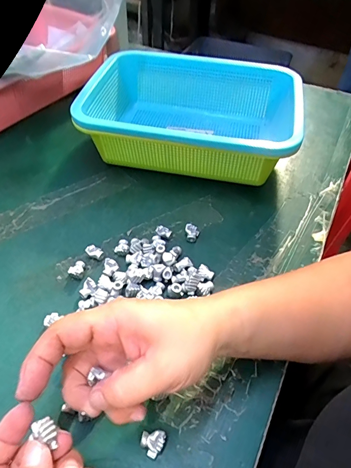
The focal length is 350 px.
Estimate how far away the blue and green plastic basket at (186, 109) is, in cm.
46.6
